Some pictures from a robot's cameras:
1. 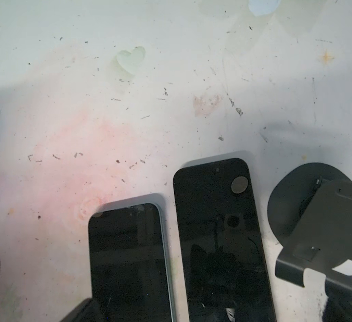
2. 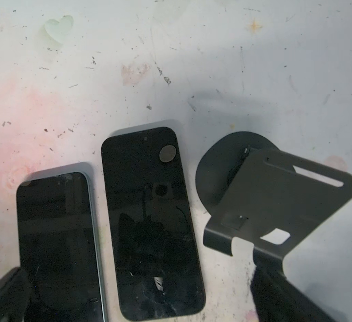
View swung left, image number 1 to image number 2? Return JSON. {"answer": "no"}
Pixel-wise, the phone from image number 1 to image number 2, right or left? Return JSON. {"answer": "left"}
